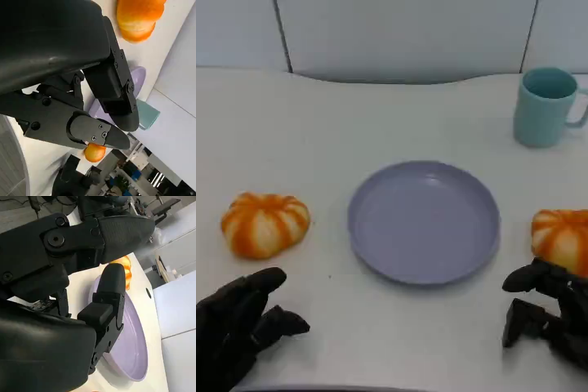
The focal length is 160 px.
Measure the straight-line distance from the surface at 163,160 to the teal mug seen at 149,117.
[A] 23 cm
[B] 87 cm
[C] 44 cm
C
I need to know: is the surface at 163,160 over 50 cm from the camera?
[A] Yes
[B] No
A
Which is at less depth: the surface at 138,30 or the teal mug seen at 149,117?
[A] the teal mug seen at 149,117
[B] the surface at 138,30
B
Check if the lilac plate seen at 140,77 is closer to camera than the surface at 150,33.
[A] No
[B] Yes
A
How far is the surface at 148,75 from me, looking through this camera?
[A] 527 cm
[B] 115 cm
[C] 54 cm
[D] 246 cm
C
